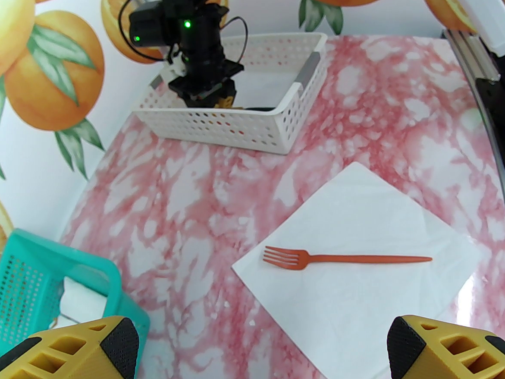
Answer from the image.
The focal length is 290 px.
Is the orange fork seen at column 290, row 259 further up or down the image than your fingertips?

up

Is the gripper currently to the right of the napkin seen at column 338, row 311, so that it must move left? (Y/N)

N

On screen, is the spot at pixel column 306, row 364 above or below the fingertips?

below

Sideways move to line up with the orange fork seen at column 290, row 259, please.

right: 0.044 meters

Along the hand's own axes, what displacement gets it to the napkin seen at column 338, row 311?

right: 0.085 meters, down: 0.137 meters, forward: 0.115 meters

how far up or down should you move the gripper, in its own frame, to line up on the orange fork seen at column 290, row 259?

down: 0.118 meters

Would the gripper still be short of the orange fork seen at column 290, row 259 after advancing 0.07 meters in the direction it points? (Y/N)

Y

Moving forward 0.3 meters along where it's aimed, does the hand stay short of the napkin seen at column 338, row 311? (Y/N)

N

